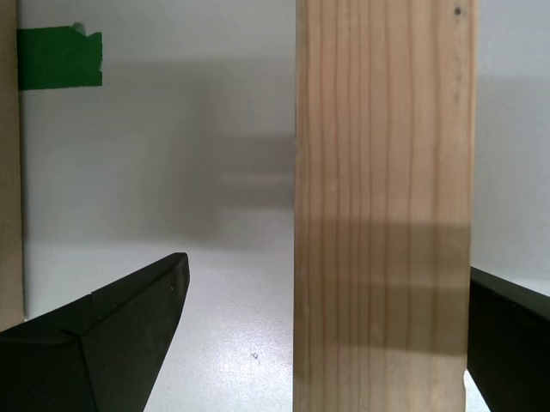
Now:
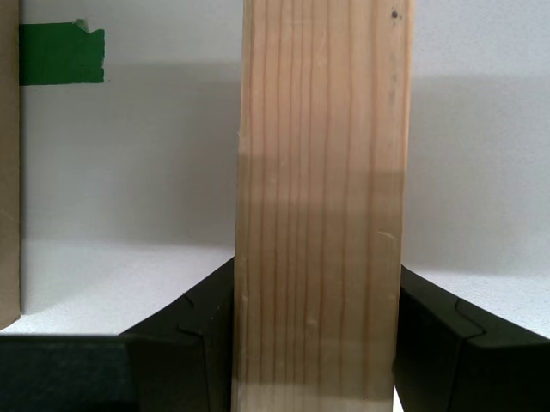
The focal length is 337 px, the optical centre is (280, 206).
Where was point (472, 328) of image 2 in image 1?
on the gripper
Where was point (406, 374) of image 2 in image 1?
on the gripper
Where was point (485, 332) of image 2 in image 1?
on the gripper
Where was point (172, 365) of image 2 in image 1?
on the gripper
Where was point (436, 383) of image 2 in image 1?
on the gripper
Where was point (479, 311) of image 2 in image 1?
on the gripper
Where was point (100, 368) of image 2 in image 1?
on the gripper
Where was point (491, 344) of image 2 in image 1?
on the gripper
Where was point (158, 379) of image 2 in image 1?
on the gripper
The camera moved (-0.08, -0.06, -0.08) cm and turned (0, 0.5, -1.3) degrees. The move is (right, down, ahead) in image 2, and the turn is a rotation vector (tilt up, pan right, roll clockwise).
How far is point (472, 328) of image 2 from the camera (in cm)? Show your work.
Same point in image 1: it moves with the camera, so can't triangulate
Depth by eye ~ 6.2 cm
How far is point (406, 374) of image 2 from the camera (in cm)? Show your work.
Same point in image 1: it moves with the camera, so can't triangulate
Depth by eye ~ 7.8 cm
